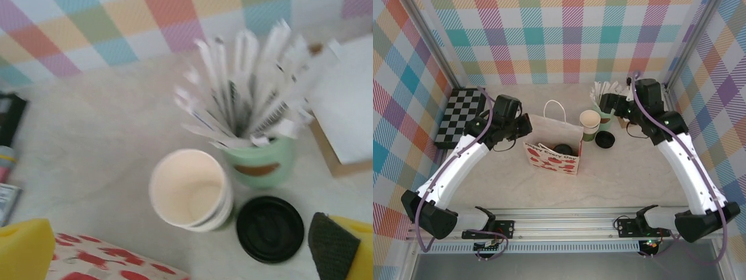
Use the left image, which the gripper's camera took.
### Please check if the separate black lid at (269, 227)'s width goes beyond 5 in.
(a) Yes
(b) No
(b) No

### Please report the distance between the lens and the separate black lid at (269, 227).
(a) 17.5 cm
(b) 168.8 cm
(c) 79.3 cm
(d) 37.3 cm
(d) 37.3 cm

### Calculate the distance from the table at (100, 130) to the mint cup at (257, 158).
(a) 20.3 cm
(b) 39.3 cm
(b) 39.3 cm

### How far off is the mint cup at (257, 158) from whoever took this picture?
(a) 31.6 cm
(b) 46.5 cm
(a) 31.6 cm

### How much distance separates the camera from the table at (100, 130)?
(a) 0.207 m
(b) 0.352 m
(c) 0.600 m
(c) 0.600 m

